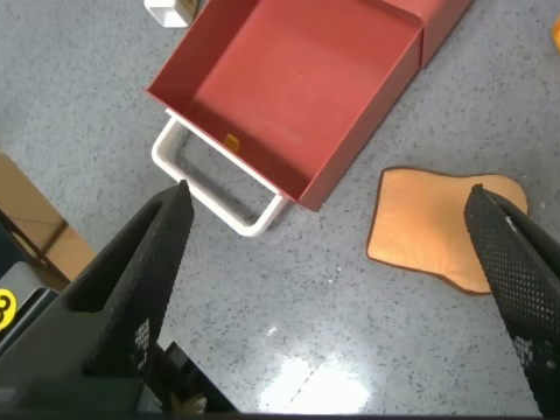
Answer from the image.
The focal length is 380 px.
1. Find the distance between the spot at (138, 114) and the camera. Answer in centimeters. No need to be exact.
45 cm.
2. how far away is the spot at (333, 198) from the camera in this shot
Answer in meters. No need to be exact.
0.36 m.
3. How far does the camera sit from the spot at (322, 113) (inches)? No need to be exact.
15 in.
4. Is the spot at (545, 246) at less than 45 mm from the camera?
No.
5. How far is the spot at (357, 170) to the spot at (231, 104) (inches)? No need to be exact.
6 in.
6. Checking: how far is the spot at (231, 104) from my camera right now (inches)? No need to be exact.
16 in.
